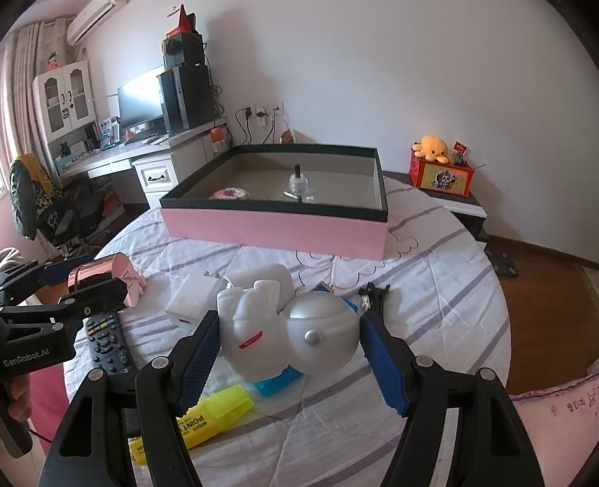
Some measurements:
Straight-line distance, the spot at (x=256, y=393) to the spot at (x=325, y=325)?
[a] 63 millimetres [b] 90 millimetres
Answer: b
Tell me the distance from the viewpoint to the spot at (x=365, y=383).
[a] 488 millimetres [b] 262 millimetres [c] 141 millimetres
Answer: c
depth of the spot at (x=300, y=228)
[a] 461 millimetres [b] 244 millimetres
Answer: b
